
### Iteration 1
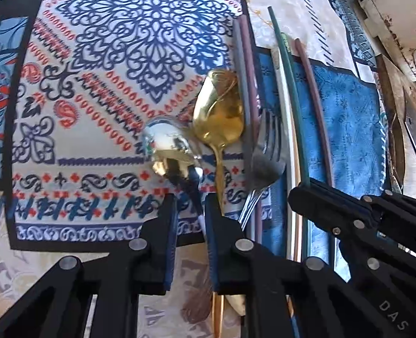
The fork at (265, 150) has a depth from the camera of 14.3 centimetres.

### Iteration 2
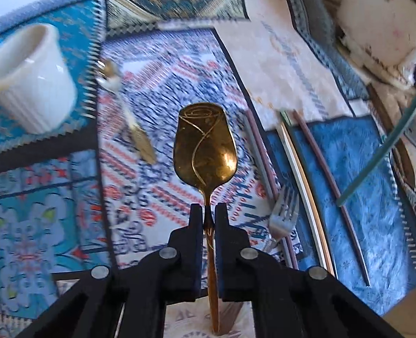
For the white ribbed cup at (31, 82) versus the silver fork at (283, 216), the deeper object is the silver fork.
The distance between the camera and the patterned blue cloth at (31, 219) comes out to 16.2 centimetres.
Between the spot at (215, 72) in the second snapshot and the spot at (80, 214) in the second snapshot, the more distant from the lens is the spot at (215, 72) in the second snapshot.
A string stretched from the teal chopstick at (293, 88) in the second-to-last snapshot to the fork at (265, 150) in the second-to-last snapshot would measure 6.7 centimetres.
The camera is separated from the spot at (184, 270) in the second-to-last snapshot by 13.1 centimetres.
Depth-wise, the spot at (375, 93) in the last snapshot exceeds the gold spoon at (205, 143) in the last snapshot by 16.7 centimetres.
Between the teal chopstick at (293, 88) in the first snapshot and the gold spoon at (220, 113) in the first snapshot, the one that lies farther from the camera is the teal chopstick.
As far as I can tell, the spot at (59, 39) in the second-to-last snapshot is 10.7 centimetres from the camera.
